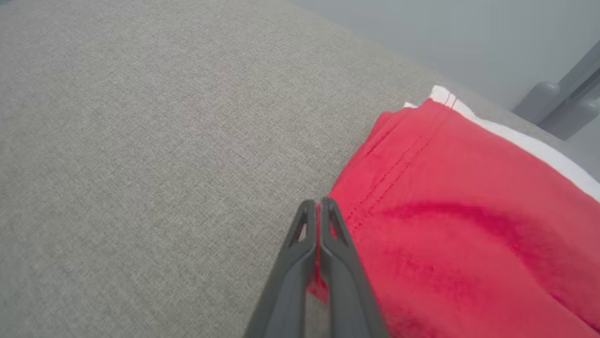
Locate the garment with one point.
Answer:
(479, 226)

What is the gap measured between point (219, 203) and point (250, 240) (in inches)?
1.21

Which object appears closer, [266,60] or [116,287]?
[116,287]

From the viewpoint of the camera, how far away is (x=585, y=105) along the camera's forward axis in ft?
1.356

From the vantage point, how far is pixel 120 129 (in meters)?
0.193

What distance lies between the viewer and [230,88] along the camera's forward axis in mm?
212

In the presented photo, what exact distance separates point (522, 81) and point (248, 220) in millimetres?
569

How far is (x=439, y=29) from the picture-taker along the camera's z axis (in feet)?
1.652

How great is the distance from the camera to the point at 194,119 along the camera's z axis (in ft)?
0.636

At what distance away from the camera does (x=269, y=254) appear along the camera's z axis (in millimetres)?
138

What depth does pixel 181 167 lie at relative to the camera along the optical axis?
6.73 inches

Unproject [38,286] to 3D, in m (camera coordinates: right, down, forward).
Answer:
(-0.139, 0.062, 0.137)

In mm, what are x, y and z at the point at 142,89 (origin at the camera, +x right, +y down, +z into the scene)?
(-126, -63, 218)

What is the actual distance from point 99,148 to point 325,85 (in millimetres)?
168

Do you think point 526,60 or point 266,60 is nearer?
point 266,60

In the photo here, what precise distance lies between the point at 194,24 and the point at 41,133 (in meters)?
0.165

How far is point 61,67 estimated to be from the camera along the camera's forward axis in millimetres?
246

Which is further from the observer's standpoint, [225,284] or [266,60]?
[266,60]
